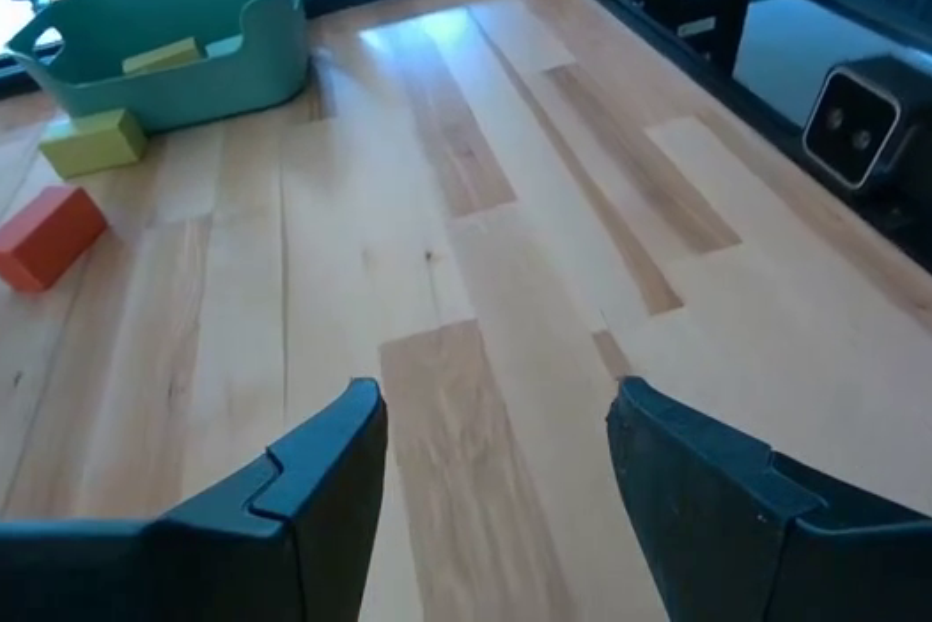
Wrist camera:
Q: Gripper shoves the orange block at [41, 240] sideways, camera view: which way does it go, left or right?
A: Left
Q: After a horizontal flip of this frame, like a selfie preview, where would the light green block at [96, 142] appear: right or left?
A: Right
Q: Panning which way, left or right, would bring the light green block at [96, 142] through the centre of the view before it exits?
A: Left
